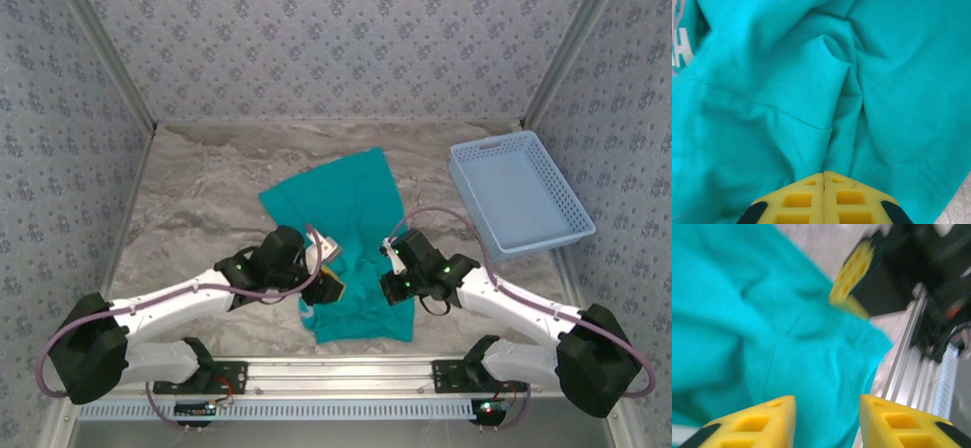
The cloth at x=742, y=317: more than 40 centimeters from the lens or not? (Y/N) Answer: N
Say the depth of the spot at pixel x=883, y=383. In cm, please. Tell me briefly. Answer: Looking through the camera, the spot at pixel x=883, y=383 is about 25.9 centimeters away.
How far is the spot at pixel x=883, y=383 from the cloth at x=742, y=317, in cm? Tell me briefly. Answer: Between the spot at pixel x=883, y=383 and the cloth at x=742, y=317, the distance is 20.2 centimeters.
